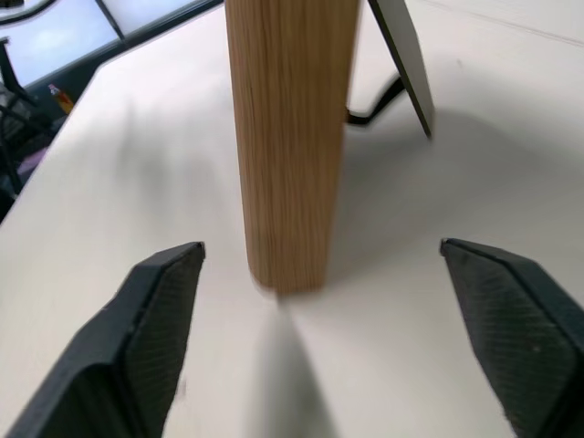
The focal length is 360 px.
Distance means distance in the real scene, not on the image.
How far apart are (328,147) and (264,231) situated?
0.123ft

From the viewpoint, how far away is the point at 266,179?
119 millimetres

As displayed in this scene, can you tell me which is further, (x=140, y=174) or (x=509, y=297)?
(x=140, y=174)

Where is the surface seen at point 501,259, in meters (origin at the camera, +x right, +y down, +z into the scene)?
(0.045, 0.009, 0.075)

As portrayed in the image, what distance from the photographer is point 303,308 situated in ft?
0.46

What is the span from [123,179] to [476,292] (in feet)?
0.89

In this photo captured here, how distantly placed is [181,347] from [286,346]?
6.0 cm

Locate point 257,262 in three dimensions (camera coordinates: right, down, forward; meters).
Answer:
(-0.011, 0.017, 0.139)

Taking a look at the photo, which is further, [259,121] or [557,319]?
[259,121]

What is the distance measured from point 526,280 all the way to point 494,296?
0.01 meters

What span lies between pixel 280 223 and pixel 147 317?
67mm

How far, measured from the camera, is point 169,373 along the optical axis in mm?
72

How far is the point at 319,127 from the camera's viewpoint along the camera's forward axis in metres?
0.11

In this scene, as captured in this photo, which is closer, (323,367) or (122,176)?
(323,367)

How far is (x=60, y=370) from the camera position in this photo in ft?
0.19

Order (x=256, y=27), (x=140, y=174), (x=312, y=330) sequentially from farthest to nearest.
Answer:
(x=140, y=174) > (x=312, y=330) > (x=256, y=27)

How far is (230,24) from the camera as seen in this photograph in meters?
0.10

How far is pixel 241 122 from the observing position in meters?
0.12

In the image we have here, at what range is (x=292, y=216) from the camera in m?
0.12

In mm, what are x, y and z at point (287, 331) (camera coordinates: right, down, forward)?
(0, 43, 136)

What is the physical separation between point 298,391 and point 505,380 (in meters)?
0.06

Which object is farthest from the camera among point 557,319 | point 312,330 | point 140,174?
point 140,174

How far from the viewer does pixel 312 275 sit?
5.44 inches
